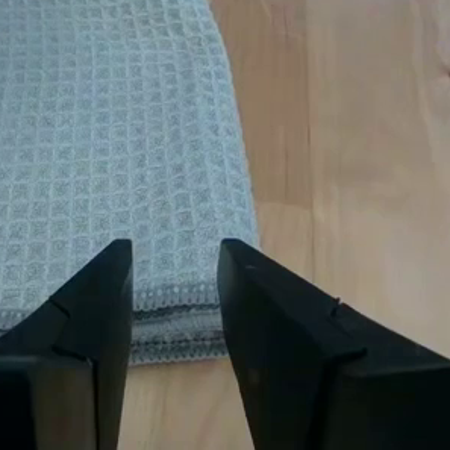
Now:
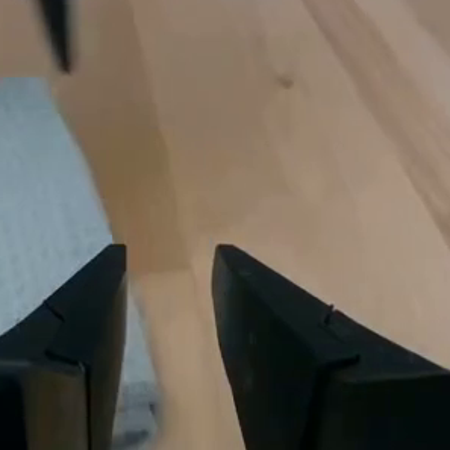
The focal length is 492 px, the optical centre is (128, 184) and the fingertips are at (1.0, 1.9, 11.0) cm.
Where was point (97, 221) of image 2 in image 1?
[226, 136]
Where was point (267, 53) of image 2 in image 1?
[437, 41]
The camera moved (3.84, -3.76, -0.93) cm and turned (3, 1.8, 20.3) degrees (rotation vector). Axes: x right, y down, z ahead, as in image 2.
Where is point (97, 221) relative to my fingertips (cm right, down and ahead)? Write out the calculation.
Same point in image 1: (226, 136)
Lens distortion: small
Without the rotation = (226, 136) rotated by (-3, -1.8, -20.3) degrees = (192, 134)
Parallax in x = 192 − 97 = 95 px
Pixels from centre = 192 − 128 = 64 px
Depth = (focal length × move right − pixels from centre × move ahead) ÷ parallax = (492 × 3.84 − 64 × (-0.93)) ÷ 95 = (1889.28 − (-59.52)) ÷ 95 = 1948.8 ÷ 95 = 20.5 cm
Right of the camera = (x − centre x) × depth ÷ focal length = (97 − 128) × 20.5 ÷ 492 = -1.3 cm
Down from the camera = (y − centre y) × depth ÷ focal length = (221 − 184) × 20.5 ÷ 492 = 1.5 cm
Offset = (right, down, depth) − fingertips = (-1.3, 1.5, 20.5) − (1.0, 1.9, 11.0) = (-2.3, -0.4, 9.5) cm
Between the fingers? no
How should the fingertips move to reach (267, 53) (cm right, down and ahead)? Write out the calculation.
Same point in image 1: (437, 41)
Lens distortion: small
Without the rotation = (437, 41) rotated by (-3, -1.8, -20.3) degrees = (349, -21)
Parallax in x = 349 − 267 = 82 px
Pixels from centre = 349 − 128 = 221 px
Depth = (focal length × move right − pixels from centre × move ahead) ÷ parallax = (492 × 3.84 − 221 × (-0.93)) ÷ 82 = (1889.28 − (-205.53)) ÷ 82 = 2094.81 ÷ 82 = 25.5 cm
Right of the camera = (x − centre x) × depth ÷ focal length = (267 − 128) × 25.5 ÷ 492 = 7.2 cm
Down from the camera = (y − centre y) × depth ÷ focal length = (53 − 184) × 25.5 ÷ 492 = -6.8 cm
Offset = (right, down, depth) − fingertips = (7.2, -6.8, 25.5) − (1.0, 1.9, 11.0) = (6.2, -8.7, 14.5) cm
Between the fingers? no
